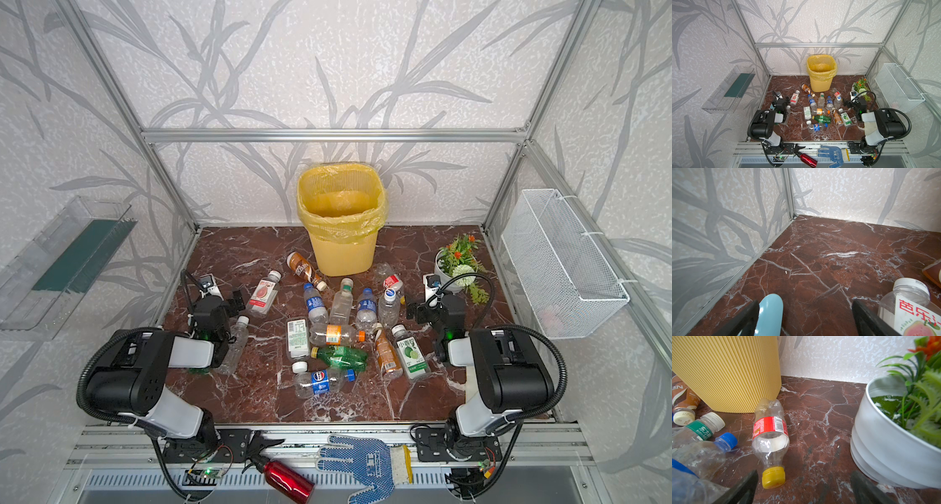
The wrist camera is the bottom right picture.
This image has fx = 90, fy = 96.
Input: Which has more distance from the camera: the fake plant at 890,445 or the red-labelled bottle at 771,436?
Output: The red-labelled bottle.
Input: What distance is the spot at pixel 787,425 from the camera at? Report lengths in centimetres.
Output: 23.1cm.
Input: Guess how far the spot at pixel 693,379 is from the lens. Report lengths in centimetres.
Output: 19.5cm.
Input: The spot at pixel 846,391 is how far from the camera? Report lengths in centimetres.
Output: 32.7cm.
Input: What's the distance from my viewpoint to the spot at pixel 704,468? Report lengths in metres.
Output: 0.132m.
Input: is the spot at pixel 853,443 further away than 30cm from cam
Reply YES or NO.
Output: NO.
